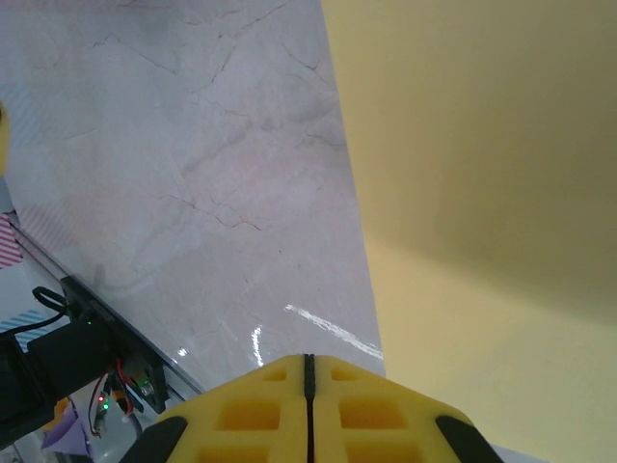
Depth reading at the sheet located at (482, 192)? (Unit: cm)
10.6 centimeters
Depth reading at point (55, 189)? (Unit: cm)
36.3 centimeters
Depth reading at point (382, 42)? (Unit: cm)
11.1 centimeters
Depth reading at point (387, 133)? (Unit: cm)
11.9 centimeters
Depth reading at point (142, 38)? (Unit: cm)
18.8 centimeters
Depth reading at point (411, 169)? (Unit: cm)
11.7 centimeters
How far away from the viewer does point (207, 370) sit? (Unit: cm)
26.9 centimeters
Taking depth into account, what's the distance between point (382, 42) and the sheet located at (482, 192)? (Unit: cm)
5.2 centimeters
